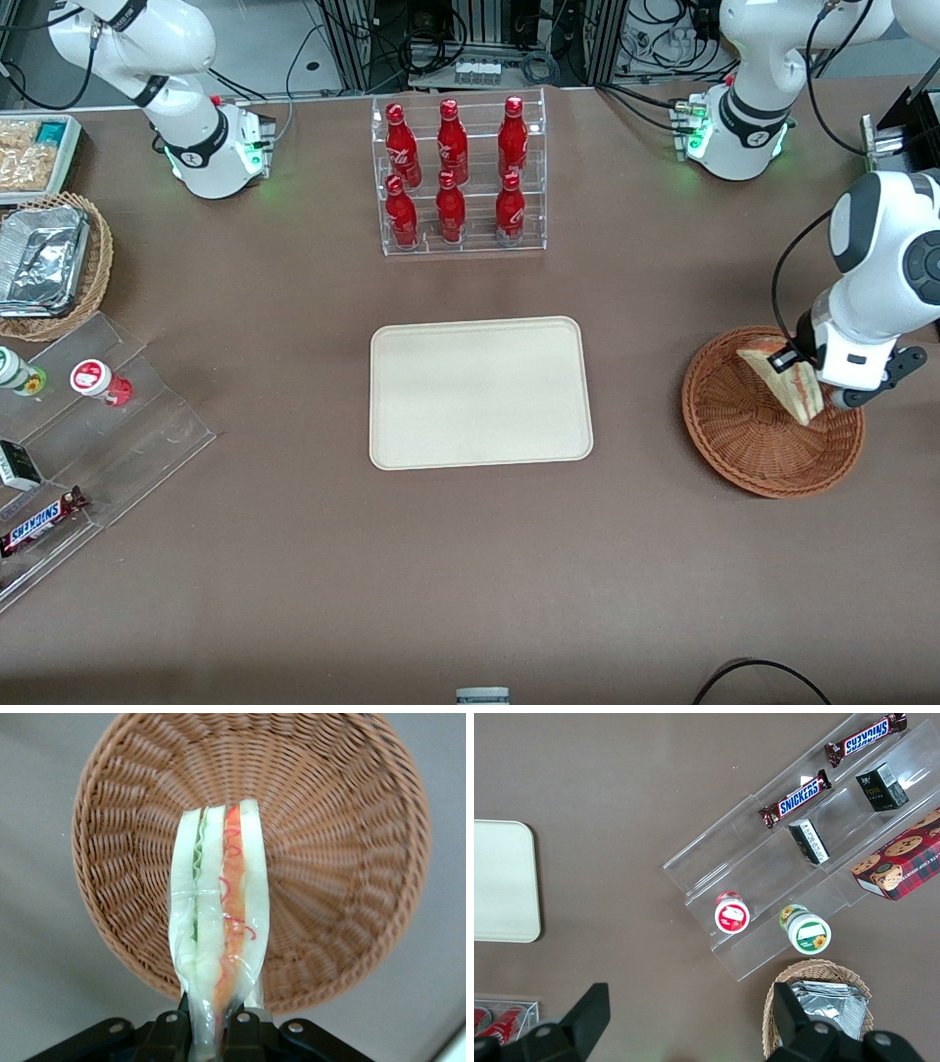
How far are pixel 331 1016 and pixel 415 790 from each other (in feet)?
0.799

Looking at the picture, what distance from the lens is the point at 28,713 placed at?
30.1cm

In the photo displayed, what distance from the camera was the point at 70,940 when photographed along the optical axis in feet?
1.163

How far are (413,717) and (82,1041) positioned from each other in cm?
32.6

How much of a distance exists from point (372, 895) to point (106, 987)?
12.06 inches

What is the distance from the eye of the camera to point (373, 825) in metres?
0.266

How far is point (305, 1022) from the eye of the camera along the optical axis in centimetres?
11.0

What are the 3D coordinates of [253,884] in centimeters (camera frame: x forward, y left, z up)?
(15.7, -1.1, 0.2)

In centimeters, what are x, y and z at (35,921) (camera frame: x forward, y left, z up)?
(35.4, 22.3, -3.9)

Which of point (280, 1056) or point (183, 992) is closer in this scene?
point (280, 1056)

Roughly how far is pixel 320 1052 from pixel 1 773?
379 mm

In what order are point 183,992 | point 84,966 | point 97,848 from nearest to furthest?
point 183,992 → point 97,848 → point 84,966

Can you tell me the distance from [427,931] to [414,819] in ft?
0.453

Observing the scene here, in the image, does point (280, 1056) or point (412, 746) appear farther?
point (412, 746)

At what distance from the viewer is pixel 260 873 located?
0.525 feet

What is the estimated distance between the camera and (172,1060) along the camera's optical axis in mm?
87

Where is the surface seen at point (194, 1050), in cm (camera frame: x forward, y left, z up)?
(12.2, 1.5, -6.5)

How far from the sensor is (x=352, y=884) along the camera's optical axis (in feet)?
0.941

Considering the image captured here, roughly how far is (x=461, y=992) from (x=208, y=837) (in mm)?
320

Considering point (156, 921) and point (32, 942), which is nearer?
point (156, 921)

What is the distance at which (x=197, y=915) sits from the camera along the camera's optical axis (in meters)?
0.148

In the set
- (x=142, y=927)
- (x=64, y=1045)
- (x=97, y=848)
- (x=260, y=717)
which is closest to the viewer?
(x=64, y=1045)

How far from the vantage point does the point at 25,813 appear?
1.065 feet
